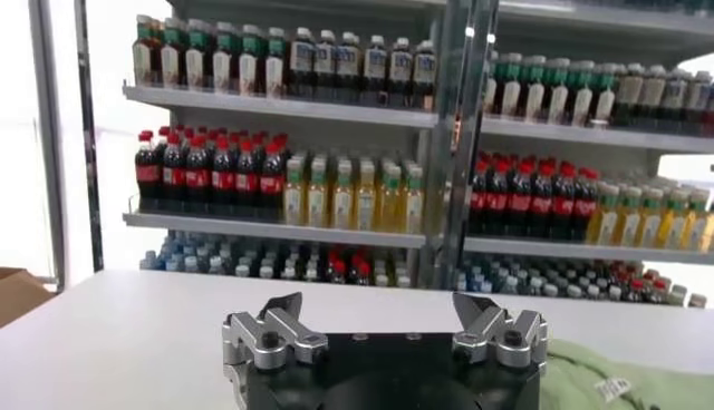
Operator: Tell me the distance between point (269, 197) and point (250, 160). (Unit: cm)
Robot: 12.1 centimeters
Operator: Given point (598, 146) and point (269, 197), return the one closer to the camera.
Robot: point (269, 197)
Operator: Please tell me the depth of point (685, 113) as seen from the camera. (Unit: cm)
Robot: 114.3 centimeters
Operator: What distance separates point (584, 233) from the camera, in cm?
Robot: 118.5 centimeters
Operator: How much distance separates the camera from point (589, 88), in cm?
Robot: 111.7 centimeters
Operator: Camera-to-point (542, 174) range, in cm?
Robot: 114.8 centimeters
Operator: So is point (250, 160) further from the camera than 80 centimeters, would you say? Answer yes or no.
Robot: yes
